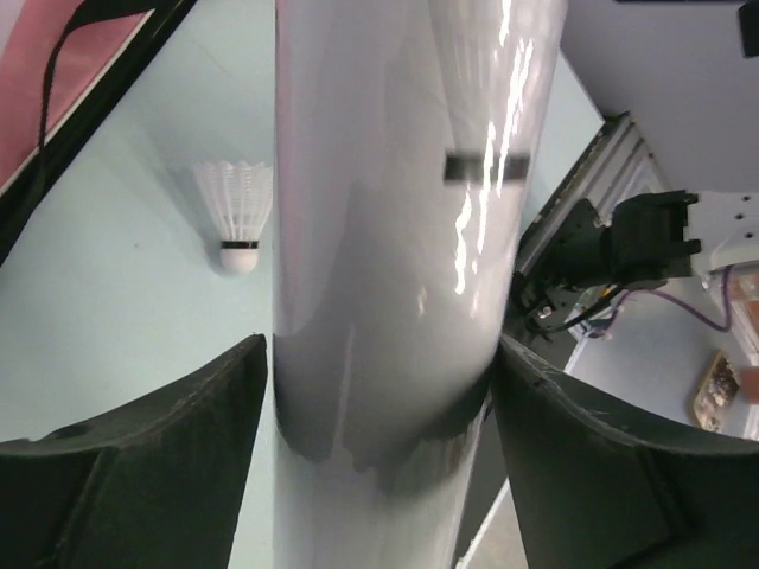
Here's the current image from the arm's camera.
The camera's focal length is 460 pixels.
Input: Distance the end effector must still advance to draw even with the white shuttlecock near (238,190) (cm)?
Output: 18.7
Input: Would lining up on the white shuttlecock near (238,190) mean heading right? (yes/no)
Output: No.
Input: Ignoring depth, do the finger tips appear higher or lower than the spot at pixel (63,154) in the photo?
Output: Lower.
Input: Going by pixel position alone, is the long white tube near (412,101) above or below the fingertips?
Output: Above.
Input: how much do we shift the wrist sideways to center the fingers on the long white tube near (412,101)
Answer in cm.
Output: right 0.7
